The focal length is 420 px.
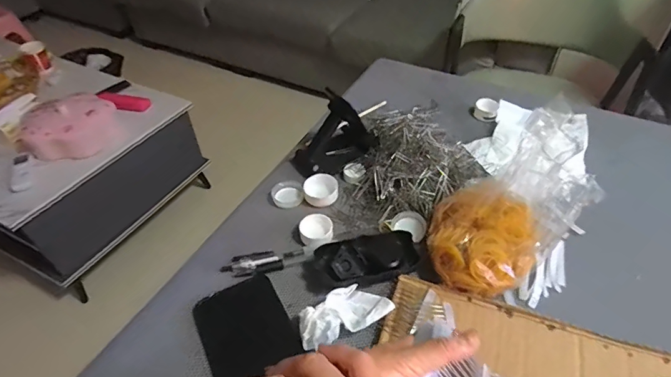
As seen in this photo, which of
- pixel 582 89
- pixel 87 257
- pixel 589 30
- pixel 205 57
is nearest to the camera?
pixel 87 257

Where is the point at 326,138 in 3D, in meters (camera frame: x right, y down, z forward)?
(-0.011, -0.067, 0.580)

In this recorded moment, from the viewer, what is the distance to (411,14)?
2108mm

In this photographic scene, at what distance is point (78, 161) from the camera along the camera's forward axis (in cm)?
118.7

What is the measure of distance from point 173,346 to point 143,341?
0.03 metres

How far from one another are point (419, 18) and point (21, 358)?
2.18m

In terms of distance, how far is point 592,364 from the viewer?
373mm

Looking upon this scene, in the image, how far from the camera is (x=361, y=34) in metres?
2.08

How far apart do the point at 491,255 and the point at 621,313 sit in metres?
0.32

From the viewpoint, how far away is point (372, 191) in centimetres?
54.0

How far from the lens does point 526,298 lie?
0.43 metres

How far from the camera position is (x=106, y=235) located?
1238 millimetres

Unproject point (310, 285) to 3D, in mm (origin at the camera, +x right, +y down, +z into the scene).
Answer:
(-26, 105, 455)

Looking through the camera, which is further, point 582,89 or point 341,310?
point 582,89

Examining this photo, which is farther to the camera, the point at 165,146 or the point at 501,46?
the point at 501,46

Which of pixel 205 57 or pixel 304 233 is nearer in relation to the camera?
pixel 304 233

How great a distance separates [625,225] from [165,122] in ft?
4.01

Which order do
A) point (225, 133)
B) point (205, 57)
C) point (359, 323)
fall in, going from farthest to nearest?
1. point (205, 57)
2. point (225, 133)
3. point (359, 323)

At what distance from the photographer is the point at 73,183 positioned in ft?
3.68

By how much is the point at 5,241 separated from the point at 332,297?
1.22 metres

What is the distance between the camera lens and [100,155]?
120.1 centimetres

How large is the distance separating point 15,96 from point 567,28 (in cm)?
169.9

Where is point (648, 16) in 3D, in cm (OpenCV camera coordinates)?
(103.6, -56.7, 136.1)
